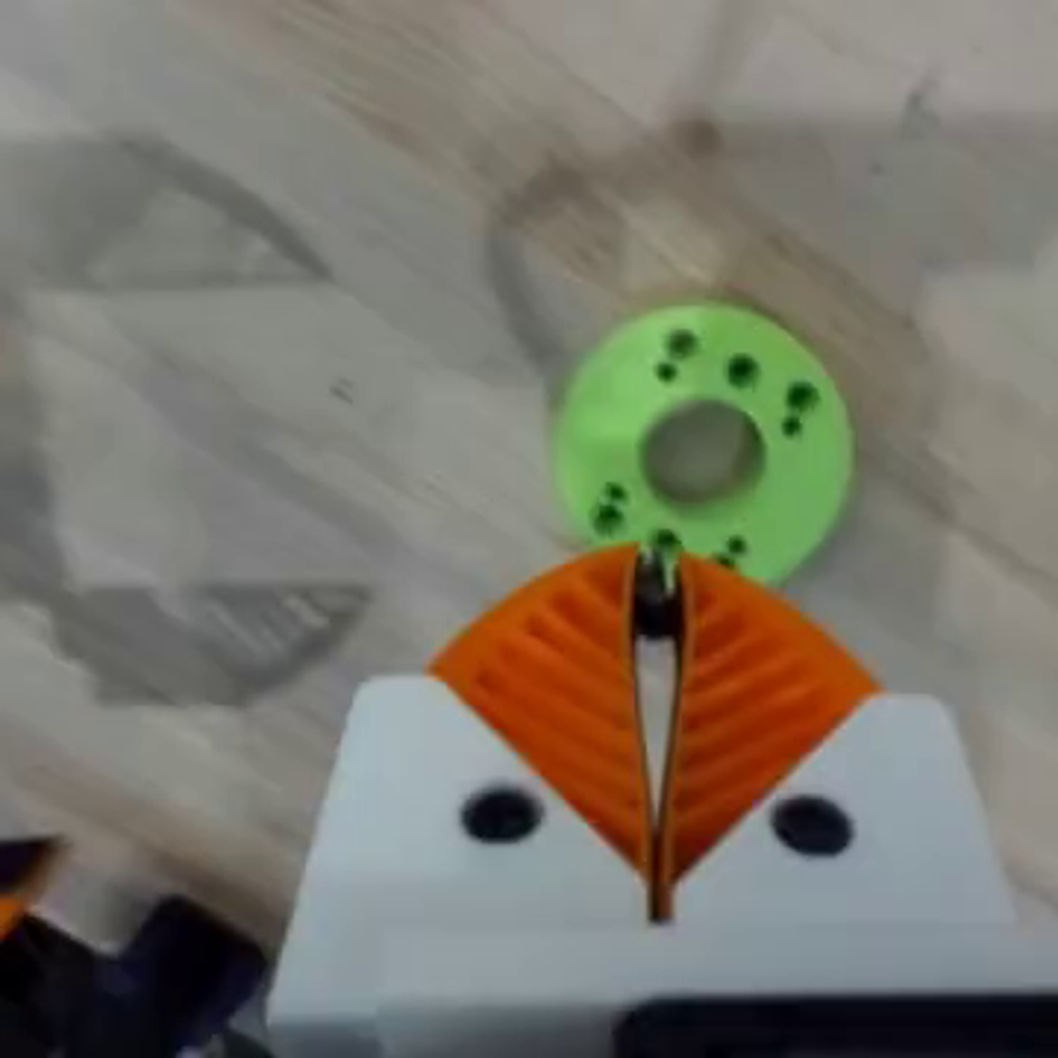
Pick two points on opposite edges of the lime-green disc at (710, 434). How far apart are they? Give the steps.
True span ≈ 8.8 cm
Edge pixels: (564, 401), (851, 466)
Span in pixels = √((851 - 564)² + (466 - 401)²) = 294 px
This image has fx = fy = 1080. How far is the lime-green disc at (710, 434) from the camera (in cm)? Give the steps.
Distance from the camera = focal length · true span / span in pixels = 1080 · 8.8 / 294 = 32.3 cm
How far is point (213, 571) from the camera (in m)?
0.36
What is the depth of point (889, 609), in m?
0.35
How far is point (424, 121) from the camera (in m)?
0.31
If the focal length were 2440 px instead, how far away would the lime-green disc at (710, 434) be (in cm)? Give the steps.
Distance from the camera = focal length · true span / span in pixels = 2440 · 8.8 / 294 = 73.0 cm
